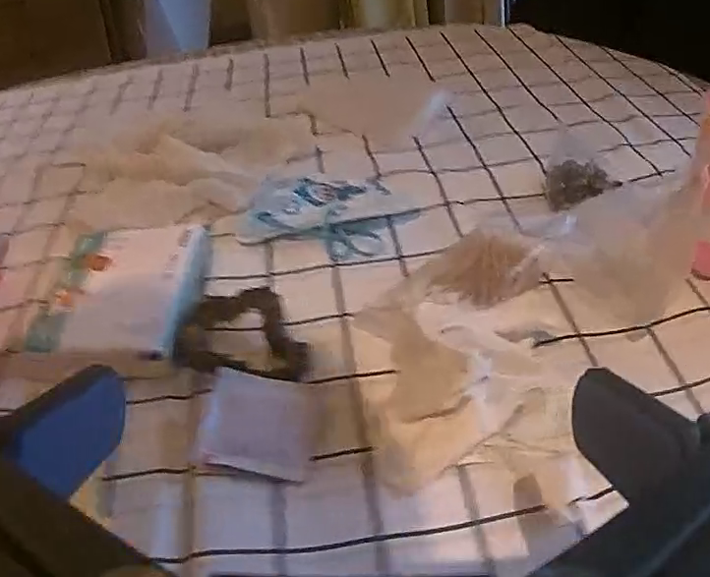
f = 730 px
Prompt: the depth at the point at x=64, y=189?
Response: ~52.5 centimetres

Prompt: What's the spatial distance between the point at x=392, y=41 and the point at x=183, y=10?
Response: ~122.7 centimetres

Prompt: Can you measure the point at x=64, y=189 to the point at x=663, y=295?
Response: ~42.3 centimetres

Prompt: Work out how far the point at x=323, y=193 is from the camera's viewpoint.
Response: ~46.9 centimetres

